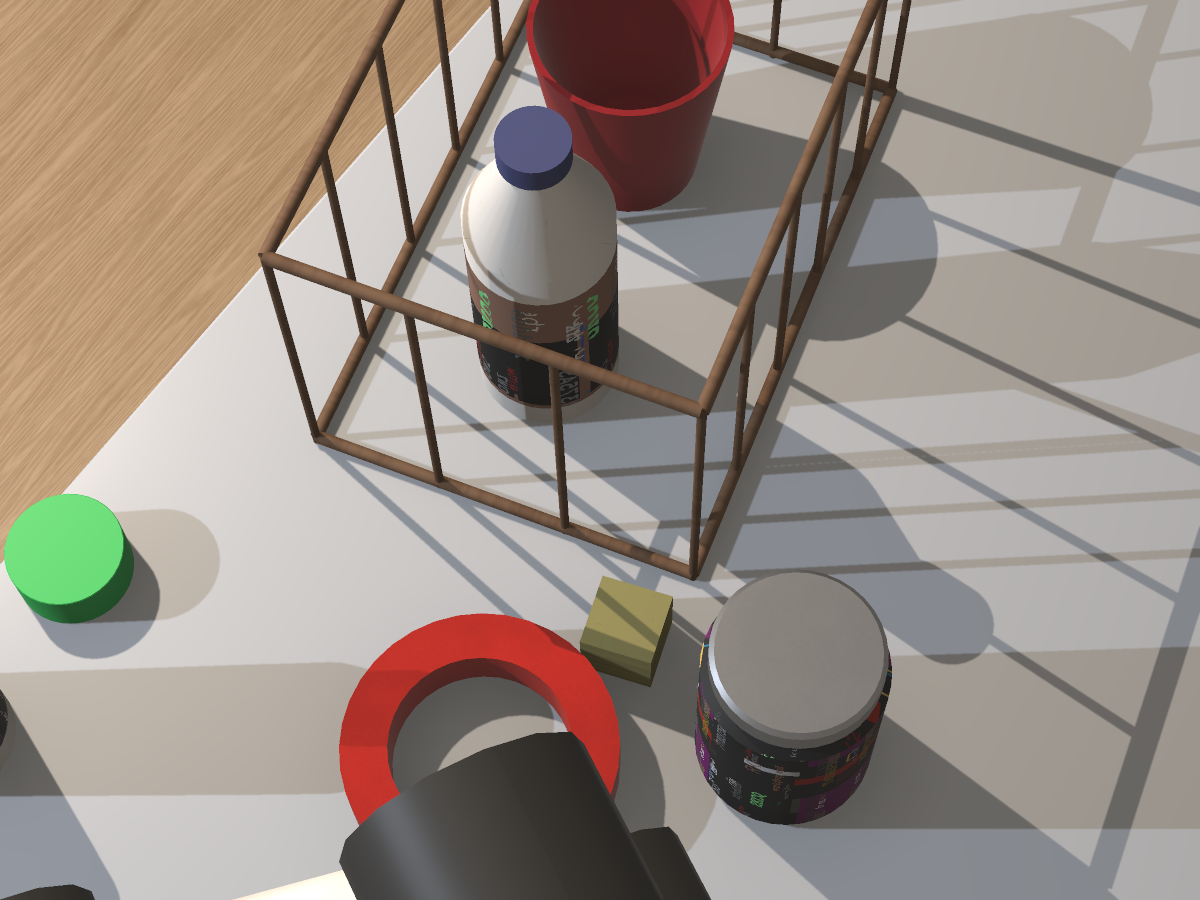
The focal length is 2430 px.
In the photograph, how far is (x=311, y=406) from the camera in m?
1.05

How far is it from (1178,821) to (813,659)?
0.647 feet

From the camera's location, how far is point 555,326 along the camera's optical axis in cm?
100.0

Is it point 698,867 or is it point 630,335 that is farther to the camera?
point 630,335

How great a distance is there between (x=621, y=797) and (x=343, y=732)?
0.390ft

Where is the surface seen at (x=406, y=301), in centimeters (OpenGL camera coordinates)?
(-7.3, 5.6, -91.8)

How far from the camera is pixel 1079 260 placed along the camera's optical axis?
1.11 m

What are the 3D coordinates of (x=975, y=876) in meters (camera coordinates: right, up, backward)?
(0.154, -0.175, -0.998)

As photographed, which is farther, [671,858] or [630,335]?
[630,335]

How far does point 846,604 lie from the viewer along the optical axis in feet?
3.04

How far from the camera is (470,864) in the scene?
0.65m

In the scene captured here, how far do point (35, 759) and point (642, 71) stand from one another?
16.34 inches

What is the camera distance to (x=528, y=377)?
1.04 metres

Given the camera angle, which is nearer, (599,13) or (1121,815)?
(1121,815)

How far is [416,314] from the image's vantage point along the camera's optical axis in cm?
91.6

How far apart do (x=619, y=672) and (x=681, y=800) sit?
6.0cm

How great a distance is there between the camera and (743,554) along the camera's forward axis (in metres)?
1.06
